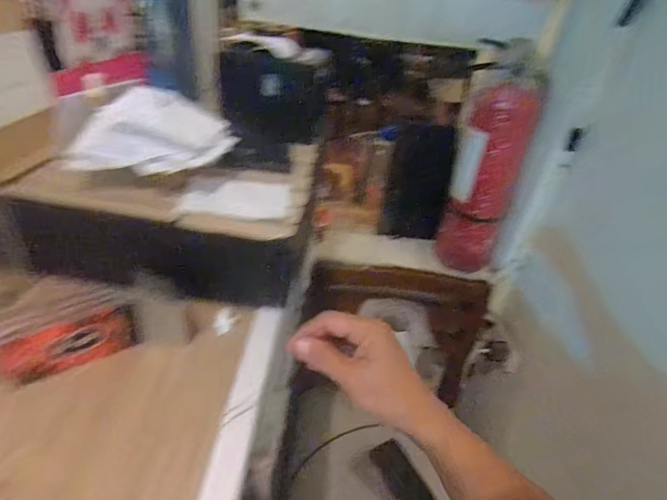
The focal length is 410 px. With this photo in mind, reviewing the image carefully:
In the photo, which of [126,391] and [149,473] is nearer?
[149,473]

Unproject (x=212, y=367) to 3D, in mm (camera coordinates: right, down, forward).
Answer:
(-129, 125, 437)

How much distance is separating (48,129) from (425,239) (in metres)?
0.84

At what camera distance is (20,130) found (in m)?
0.48

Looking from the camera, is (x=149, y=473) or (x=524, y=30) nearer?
(x=149, y=473)

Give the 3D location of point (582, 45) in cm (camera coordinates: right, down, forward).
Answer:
(48.2, -39.6, 79.2)

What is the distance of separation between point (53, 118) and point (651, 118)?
0.86 metres

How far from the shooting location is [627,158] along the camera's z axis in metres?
0.71

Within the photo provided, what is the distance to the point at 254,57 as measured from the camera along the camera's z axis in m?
0.61

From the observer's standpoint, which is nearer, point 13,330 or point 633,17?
point 13,330

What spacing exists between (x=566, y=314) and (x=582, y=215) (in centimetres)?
21.1

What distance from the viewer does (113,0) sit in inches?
24.04

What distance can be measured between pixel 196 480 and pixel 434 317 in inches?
34.54

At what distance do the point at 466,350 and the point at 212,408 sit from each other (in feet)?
2.78

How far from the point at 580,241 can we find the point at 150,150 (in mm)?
818

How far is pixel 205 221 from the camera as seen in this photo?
0.46 metres

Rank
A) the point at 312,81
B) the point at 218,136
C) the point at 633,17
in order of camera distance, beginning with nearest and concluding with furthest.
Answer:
the point at 218,136 → the point at 312,81 → the point at 633,17

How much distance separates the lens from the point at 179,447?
0.36 meters

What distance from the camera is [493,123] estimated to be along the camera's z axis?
0.85m

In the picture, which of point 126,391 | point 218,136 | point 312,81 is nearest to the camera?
point 126,391

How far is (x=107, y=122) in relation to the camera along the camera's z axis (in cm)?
46.8

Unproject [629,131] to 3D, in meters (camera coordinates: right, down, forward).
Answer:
(0.524, -0.209, 0.724)

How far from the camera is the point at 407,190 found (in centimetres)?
109.5
